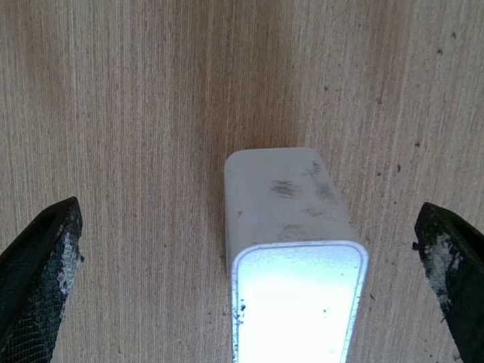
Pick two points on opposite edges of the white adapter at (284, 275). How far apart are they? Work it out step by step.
Actual size: about 2.8 cm
Edges: (231, 278), (365, 271)
Apparent size = sqrt((365 - 231)^2 + (278 - 271)^2) = 134 px
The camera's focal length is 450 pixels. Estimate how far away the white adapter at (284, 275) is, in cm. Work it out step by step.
Depth = focal length * actual size / apparent size = 450 * 2.8 / 134 = 9.4 cm
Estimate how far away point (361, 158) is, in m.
0.15
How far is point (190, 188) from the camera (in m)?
0.15
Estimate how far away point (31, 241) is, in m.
0.10
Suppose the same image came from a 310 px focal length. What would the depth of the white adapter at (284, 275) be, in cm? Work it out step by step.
Depth = focal length * actual size / apparent size = 310 * 2.8 / 134 = 6.5 cm
